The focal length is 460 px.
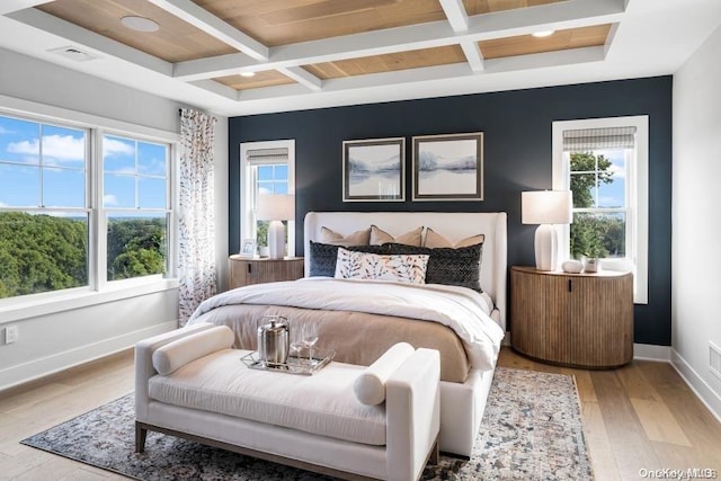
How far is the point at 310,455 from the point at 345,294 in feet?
3.75

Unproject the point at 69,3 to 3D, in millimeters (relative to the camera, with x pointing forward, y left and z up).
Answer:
(2877, 1819, 1477)

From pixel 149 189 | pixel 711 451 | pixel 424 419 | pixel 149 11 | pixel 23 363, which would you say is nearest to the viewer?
pixel 424 419

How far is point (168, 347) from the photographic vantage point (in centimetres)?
244

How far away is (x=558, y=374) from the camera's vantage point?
3680 mm

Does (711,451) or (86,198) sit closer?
(711,451)

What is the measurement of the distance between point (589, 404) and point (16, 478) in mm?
3343

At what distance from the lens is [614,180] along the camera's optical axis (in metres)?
4.19

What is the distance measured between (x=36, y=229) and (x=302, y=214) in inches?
99.9

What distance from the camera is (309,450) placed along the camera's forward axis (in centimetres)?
207

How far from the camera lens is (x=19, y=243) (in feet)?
11.7

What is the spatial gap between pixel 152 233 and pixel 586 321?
421 cm

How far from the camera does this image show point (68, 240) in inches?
155

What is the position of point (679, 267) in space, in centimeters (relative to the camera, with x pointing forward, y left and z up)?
(374, -259, -22)

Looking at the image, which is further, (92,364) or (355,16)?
(92,364)

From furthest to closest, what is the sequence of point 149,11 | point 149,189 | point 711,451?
point 149,189, point 149,11, point 711,451

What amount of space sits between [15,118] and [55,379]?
2038 mm

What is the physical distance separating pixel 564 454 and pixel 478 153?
2.89 metres

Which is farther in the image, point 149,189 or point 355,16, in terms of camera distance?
point 149,189

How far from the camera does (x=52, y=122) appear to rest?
12.4 feet

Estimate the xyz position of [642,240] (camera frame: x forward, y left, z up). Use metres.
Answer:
(4.01, -2.46, 0.00)

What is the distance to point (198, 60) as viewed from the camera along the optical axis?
3.92 metres

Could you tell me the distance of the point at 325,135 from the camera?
5.20 meters
